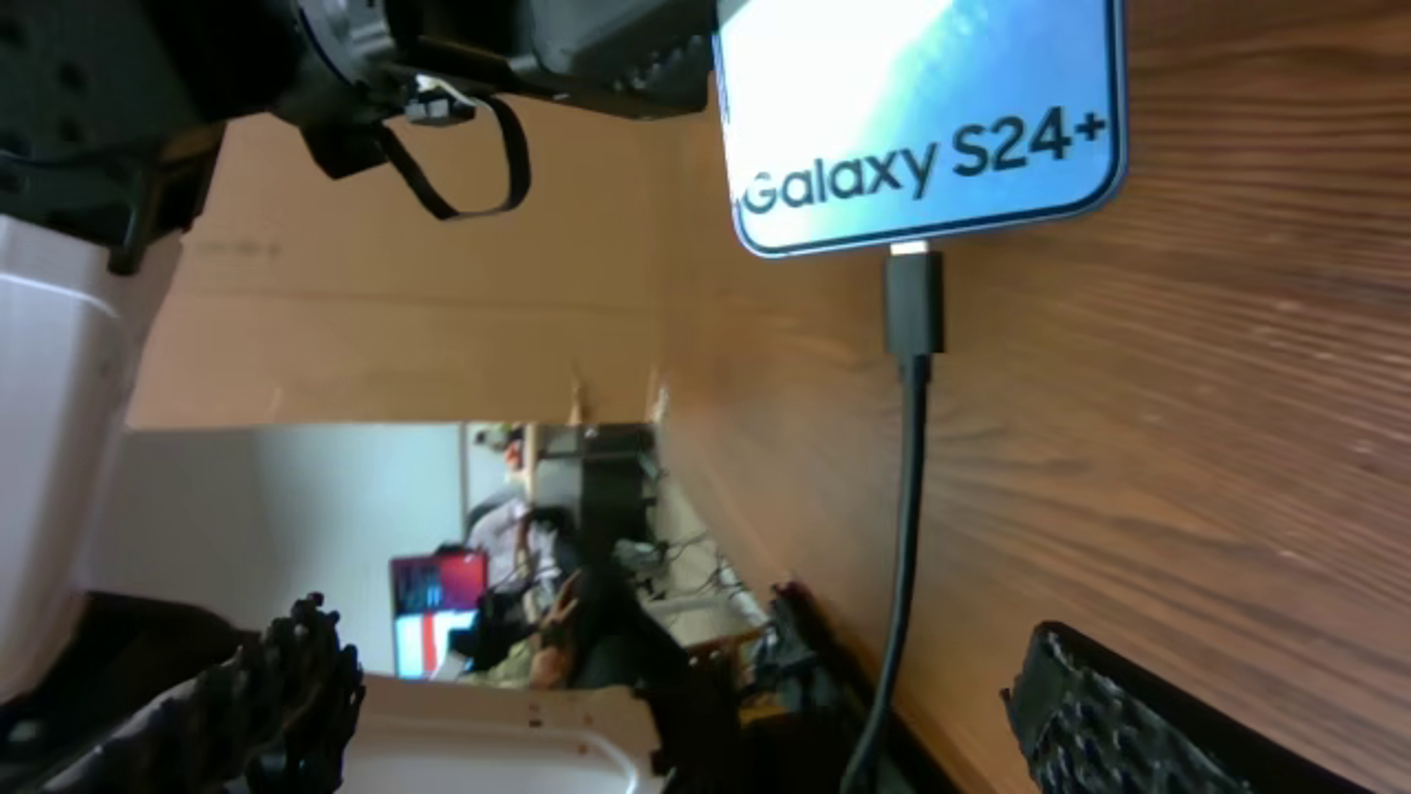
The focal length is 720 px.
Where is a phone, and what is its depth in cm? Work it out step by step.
Location: (927, 111)
Edges: (722, 129), (1125, 129)
Apparent span = 1125 − 722 = 403 px
True span ≈ 7.7 cm
Depth = focal length × true span / apparent span = 720 × 7.7 / 403 = 13.8 cm
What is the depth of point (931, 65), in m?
0.130
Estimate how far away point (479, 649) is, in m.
2.311
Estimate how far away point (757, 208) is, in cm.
15.4
